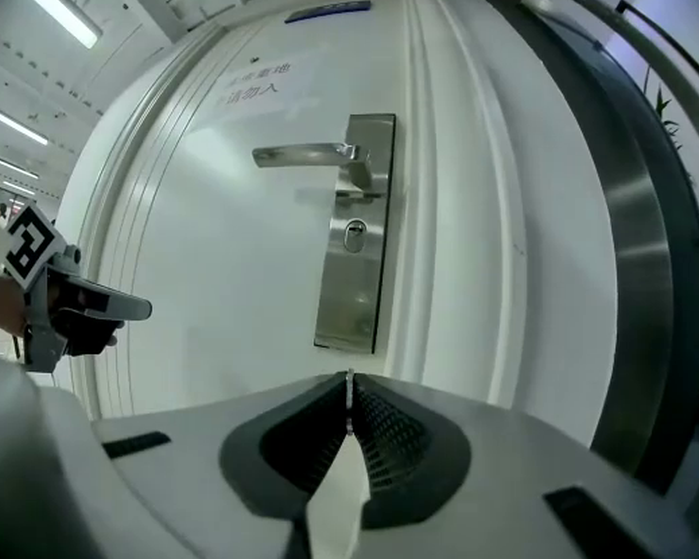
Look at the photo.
**Depth reading at the round keyhole seen at (354, 237)? Reply in plain English.**
The camera is 0.235 m from the round keyhole seen at (354, 237).

**What is the distance between the round keyhole seen at (354, 237) and the key seen at (349, 399), measured point to point? Reply in plain English.**
About 0.177 m apart.

**Is the distance from the camera to the key seen at (349, 399) smaller than the distance from the camera to the lever handle seen at (303, 151)?**
yes

**If you measured straight from the spot at pixel (480, 107) to the lever handle seen at (303, 151) with a ruler, what would you get? Reply in plain English.**
Looks like 0.233 m.

**how far is it the spot at pixel (213, 330) to the spot at pixel (243, 301)
Reply in plain English.**
My estimate is 0.071 m.

